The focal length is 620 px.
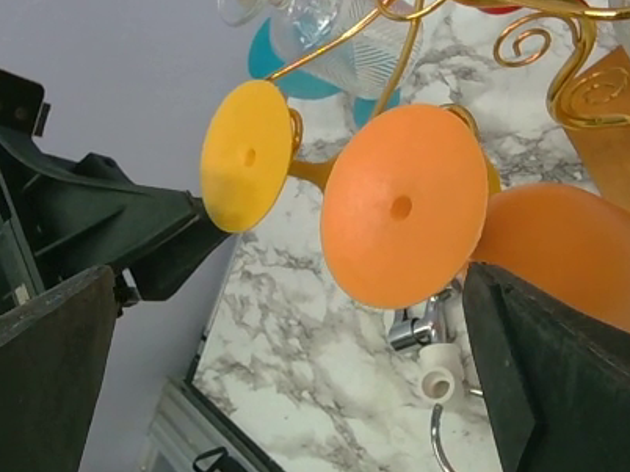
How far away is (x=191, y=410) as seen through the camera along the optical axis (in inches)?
34.73

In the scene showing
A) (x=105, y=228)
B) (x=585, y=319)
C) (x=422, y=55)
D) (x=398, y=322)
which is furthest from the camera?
(x=422, y=55)

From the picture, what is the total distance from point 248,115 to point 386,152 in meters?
0.098

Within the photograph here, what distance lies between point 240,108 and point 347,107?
0.492 m

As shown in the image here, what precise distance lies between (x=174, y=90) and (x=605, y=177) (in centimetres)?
56.9

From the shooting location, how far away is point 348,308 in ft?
2.307

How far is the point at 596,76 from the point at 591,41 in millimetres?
203

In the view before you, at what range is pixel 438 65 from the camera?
682 mm

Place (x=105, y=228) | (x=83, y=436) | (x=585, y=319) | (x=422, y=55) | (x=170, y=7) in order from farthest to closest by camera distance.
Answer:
(x=170, y=7)
(x=422, y=55)
(x=105, y=228)
(x=83, y=436)
(x=585, y=319)

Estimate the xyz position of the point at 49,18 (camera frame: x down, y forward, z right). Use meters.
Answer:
(-0.261, 0.718, -0.319)

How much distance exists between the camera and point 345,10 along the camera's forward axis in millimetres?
340

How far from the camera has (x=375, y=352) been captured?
0.662 meters

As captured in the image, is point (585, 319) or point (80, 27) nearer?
point (585, 319)

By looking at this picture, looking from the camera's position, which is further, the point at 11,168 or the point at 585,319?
the point at 11,168

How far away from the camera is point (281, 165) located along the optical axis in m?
0.278

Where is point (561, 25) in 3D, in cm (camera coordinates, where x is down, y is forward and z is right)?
(-20.2, 57.5, 23.7)

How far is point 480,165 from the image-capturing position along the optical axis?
0.198 metres

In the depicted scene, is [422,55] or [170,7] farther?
[170,7]

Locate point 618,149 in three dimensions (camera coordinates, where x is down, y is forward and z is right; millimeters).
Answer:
(-70, 490, 245)

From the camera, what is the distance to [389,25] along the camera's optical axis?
0.347m

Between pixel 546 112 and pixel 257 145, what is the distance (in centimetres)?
37.4

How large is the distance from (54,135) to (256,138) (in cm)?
55.2

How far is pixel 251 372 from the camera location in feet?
2.649
